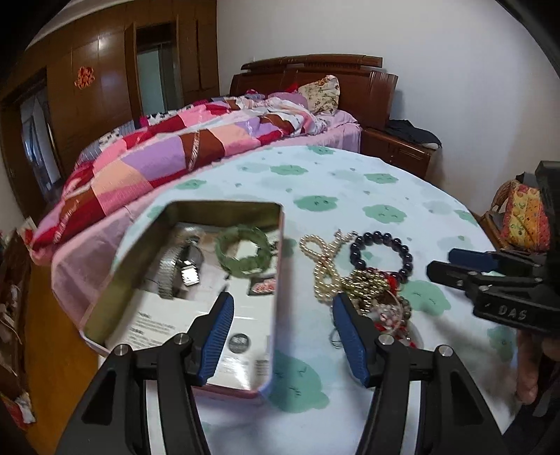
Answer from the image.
the spot at (x=277, y=411) depth: 12 cm
less depth (the spot at (x=264, y=105) vs the spot at (x=318, y=211)): the spot at (x=318, y=211)
depth gap the spot at (x=190, y=212) vs the spot at (x=463, y=299): 9 cm
distance from the spot at (x=329, y=275) to the spot at (x=463, y=299): 17 cm
